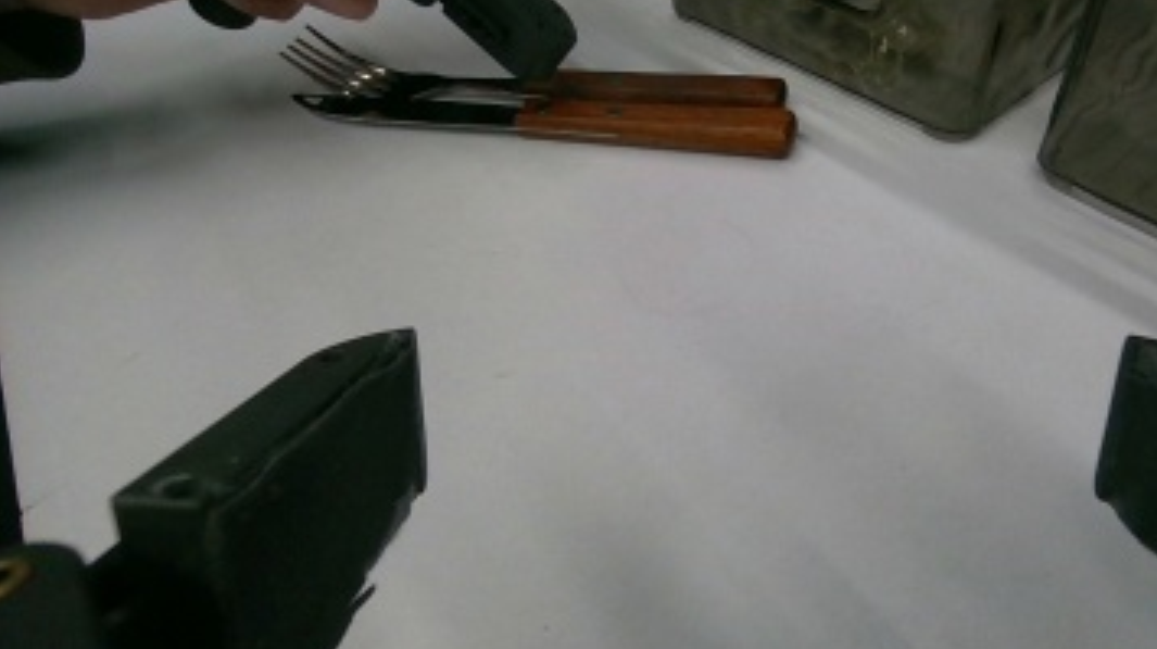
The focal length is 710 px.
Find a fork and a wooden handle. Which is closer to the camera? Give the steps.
Fork: pixel (353, 76), depth ≈ 29.4 cm
Wooden handle: pixel (715, 128), depth ≈ 22.9 cm
Depths: 22.9 < 29.4
Answer: wooden handle
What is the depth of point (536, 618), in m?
0.140
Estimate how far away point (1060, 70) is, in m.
0.240
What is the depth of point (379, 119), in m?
0.268
